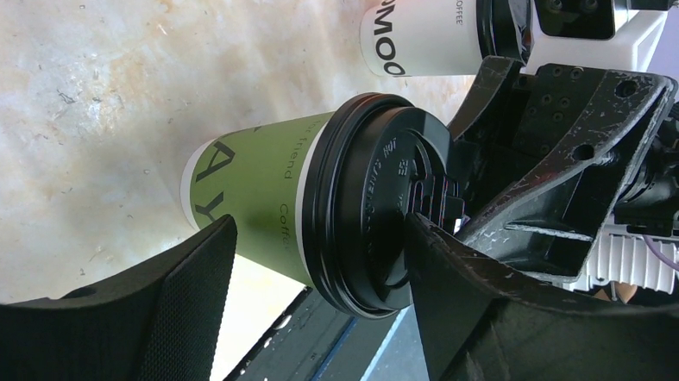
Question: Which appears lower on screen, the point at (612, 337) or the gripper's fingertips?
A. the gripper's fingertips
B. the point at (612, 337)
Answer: B.

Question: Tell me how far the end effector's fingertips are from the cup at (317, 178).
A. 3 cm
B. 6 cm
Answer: A.

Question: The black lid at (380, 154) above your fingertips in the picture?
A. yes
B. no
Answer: A.

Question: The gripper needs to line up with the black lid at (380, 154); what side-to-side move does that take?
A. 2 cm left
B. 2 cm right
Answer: B.

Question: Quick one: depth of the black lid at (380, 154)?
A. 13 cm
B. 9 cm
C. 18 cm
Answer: A.

